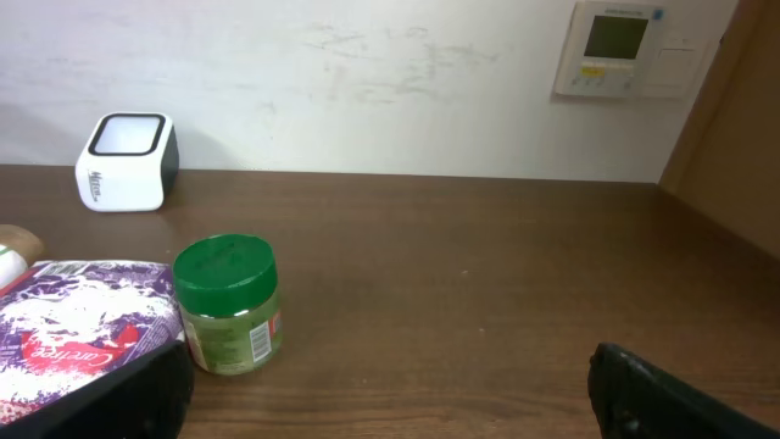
**Question:** If a divider is placed between the purple-and-white packet at (88, 311) and the green-capped jar, on which side of it in the image does the purple-and-white packet at (88, 311) end up, left or right?
**Answer:** left

**Question:** Which direction, left or right, must x grow across the image so that the purple-and-white packet at (88, 311) gets a smaller x than the green-capped jar?
**Answer:** right

